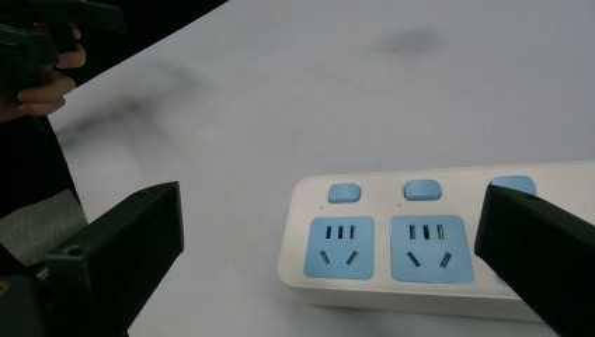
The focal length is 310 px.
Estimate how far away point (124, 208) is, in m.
0.075
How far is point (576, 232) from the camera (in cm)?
6.3
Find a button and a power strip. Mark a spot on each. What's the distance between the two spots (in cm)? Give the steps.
Button: at (423, 190), depth ≈ 16.1 cm
Power strip: at (376, 254), depth ≈ 14.6 cm
Offset in the image plane ≈ 4.1 cm
Depth offset = 16.1 − 14.6 = 1.5 cm
Total distance = √(offset in the image plane² + depth offset²) = √(4.1² + 1.5²) = 4.4 cm
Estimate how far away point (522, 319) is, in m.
0.133
